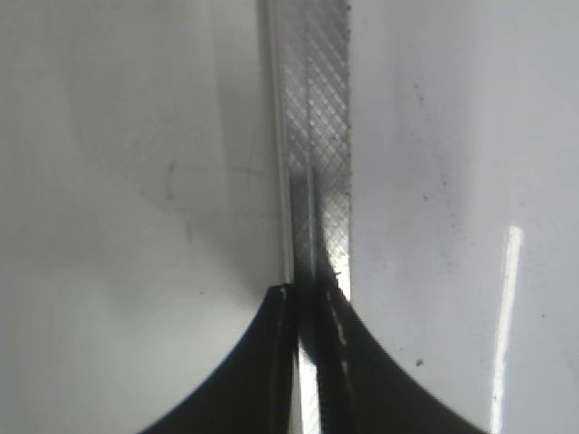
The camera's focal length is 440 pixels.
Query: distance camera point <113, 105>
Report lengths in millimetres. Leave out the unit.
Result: 104
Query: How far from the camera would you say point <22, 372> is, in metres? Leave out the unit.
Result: 0.119
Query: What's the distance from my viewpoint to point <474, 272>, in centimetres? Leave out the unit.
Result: 12.9
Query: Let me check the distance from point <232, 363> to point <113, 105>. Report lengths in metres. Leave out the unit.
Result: 0.064
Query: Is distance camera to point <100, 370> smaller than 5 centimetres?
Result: Nope.
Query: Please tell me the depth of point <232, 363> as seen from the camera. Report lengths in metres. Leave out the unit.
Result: 0.082
